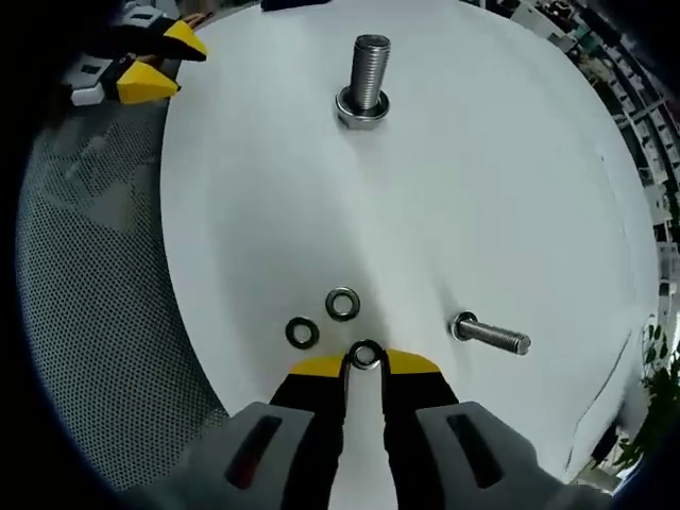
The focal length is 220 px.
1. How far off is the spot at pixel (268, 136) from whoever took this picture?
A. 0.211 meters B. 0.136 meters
B
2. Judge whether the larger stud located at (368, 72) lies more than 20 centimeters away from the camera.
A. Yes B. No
B
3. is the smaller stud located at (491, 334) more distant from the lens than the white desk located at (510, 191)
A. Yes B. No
B
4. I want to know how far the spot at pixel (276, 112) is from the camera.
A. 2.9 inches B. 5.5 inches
B
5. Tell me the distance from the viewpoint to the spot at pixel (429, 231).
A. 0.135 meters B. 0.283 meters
A
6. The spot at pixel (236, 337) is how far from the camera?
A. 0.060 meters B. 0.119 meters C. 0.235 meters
B
